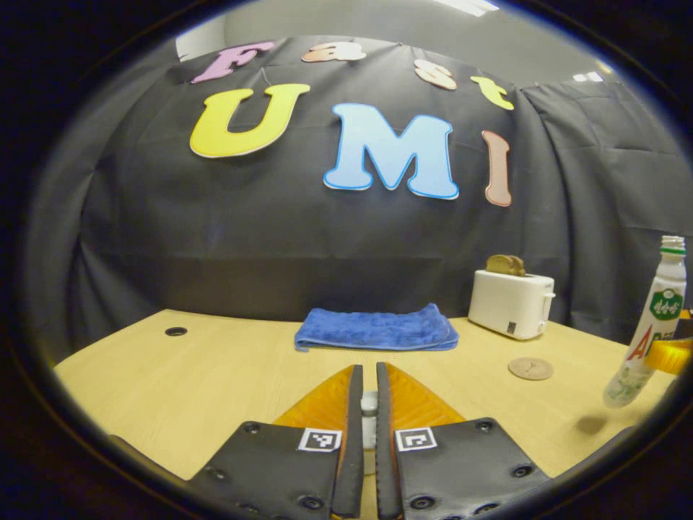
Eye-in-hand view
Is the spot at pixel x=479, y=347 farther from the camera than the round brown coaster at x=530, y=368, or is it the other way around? the spot at pixel x=479, y=347
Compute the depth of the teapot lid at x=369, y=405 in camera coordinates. approx. 8.2 centimeters
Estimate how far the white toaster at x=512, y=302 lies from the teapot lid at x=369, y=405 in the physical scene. approx. 52.7 centimeters
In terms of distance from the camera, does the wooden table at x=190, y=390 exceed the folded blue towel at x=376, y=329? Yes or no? no
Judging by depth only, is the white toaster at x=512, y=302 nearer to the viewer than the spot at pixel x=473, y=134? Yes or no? yes
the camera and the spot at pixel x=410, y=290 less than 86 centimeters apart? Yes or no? yes
